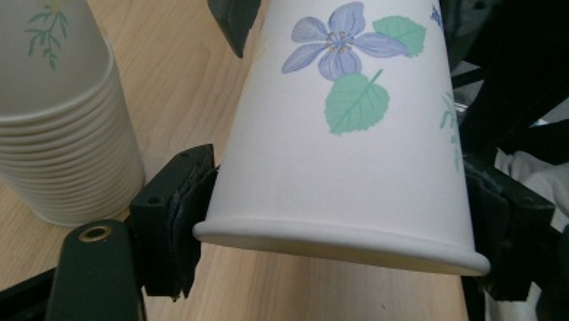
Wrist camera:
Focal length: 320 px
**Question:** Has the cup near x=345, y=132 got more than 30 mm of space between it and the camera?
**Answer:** yep

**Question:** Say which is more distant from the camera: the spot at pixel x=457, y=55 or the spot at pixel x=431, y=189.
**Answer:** the spot at pixel x=457, y=55

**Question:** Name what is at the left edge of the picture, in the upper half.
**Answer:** A stack of paper cups.

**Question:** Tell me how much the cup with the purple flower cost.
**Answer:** Can't tell from the photo.

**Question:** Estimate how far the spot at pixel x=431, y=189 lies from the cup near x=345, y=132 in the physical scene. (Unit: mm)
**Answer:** 21 mm

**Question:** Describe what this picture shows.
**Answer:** A dark gripper holds a white paper cup with a purple flower and green leaves on it, beside a stack of similar cups on a light wood-grain surface.

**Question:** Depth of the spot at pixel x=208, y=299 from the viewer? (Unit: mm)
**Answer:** 193 mm

